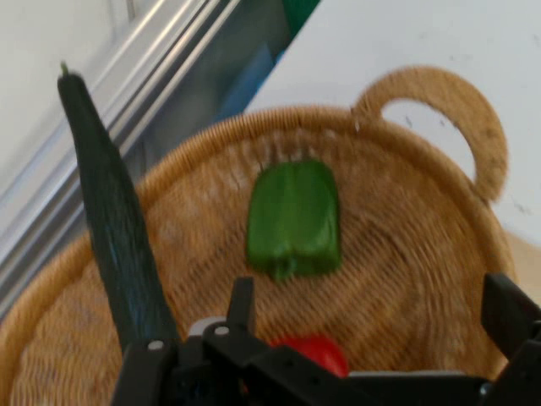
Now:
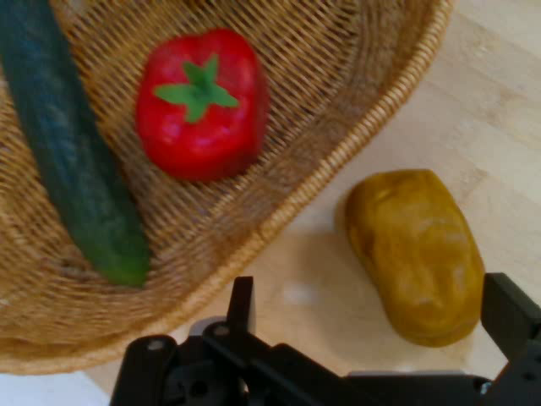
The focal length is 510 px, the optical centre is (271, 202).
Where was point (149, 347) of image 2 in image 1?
on the gripper
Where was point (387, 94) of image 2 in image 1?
out of view
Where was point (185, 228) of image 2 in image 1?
out of view
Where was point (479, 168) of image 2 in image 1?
out of view
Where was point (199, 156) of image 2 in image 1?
out of view
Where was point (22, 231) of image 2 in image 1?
out of view
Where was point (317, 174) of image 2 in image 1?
out of view
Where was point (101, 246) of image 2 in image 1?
out of view
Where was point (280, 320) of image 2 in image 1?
out of view
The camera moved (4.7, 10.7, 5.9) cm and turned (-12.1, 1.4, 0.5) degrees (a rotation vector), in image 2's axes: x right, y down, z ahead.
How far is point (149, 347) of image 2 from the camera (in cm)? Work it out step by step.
Match in image 1: it moves with the camera, so can't triangulate
Depth by eye ~ 12.1 cm
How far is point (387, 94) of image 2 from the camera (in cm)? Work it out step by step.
Match in image 1: out of view, so can't triangulate
Depth by eye ~ 23.5 cm
